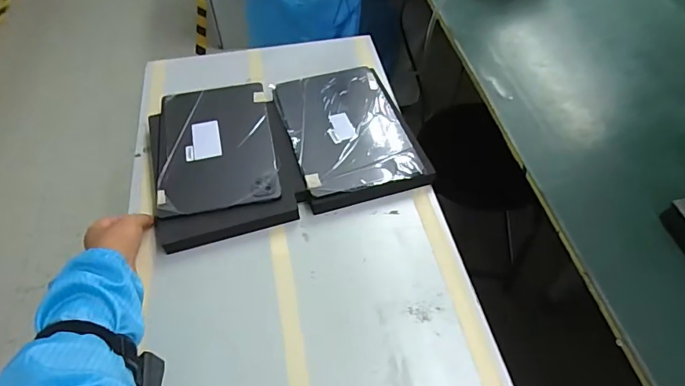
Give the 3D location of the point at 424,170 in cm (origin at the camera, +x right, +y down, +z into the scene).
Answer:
(11.6, -3.1, 62.9)

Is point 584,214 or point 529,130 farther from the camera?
point 529,130

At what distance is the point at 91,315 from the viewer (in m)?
0.41

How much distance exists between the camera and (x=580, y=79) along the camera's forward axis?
2.078 ft

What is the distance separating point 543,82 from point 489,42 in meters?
0.12

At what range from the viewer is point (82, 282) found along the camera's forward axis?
0.42 metres

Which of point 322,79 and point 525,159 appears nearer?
point 525,159

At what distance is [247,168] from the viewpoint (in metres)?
0.62

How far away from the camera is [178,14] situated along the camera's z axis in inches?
71.33

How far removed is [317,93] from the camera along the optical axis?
71.6cm

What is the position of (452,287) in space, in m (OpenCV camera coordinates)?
(0.136, 0.118, 0.545)

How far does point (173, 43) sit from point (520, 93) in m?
1.48

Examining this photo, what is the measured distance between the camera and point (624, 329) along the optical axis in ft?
1.29

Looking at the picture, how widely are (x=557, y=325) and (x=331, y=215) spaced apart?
2.258 ft

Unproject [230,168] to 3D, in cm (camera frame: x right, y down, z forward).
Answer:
(-15.9, -3.4, 62.7)

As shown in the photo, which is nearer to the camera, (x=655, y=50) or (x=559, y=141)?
(x=559, y=141)

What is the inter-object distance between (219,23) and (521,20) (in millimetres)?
1253

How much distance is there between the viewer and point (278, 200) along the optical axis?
0.60 m

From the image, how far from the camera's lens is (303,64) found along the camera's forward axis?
2.653 feet

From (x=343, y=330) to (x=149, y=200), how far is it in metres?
0.34

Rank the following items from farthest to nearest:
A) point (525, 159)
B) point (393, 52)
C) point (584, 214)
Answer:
point (393, 52) → point (525, 159) → point (584, 214)

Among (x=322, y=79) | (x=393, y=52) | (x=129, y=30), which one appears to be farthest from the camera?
(x=129, y=30)

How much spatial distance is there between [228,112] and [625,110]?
0.55 metres
